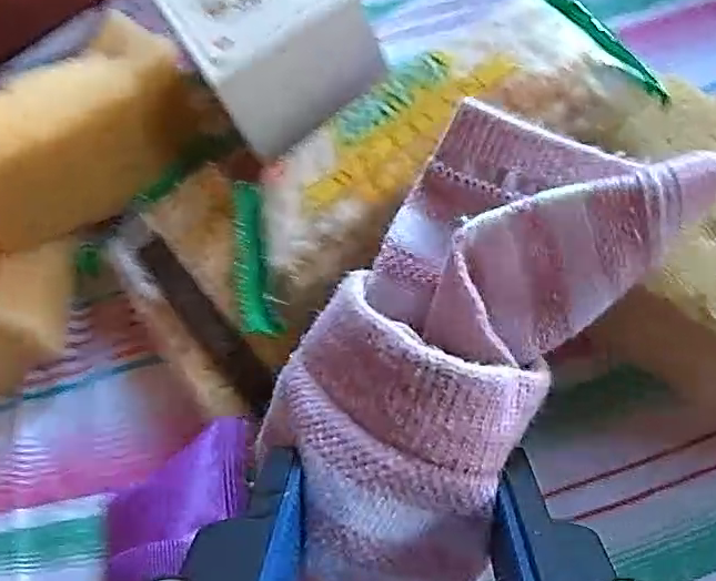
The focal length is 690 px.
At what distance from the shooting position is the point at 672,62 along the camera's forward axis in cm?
20.0

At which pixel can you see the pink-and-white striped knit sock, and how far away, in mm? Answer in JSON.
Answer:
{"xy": [431, 399], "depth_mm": 101}

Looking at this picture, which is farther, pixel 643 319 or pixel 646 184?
pixel 643 319

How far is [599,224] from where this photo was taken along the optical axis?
108mm

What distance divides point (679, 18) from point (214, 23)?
159mm

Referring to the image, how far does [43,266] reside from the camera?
21.0 cm

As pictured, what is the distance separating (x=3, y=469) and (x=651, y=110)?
0.223 m

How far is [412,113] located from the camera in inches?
6.31

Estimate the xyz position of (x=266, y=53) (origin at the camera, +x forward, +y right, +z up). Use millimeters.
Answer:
(187, -27, 68)

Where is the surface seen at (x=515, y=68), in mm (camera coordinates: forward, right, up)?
(150, 36, 52)

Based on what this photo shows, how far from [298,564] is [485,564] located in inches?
1.29

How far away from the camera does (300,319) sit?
16.1 cm

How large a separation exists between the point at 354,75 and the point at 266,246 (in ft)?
0.235

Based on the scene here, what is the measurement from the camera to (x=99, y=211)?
0.216m

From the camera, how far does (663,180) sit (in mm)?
109

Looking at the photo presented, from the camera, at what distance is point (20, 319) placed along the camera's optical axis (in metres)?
0.200

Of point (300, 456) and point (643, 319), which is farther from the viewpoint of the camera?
point (643, 319)

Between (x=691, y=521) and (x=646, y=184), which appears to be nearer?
(x=646, y=184)
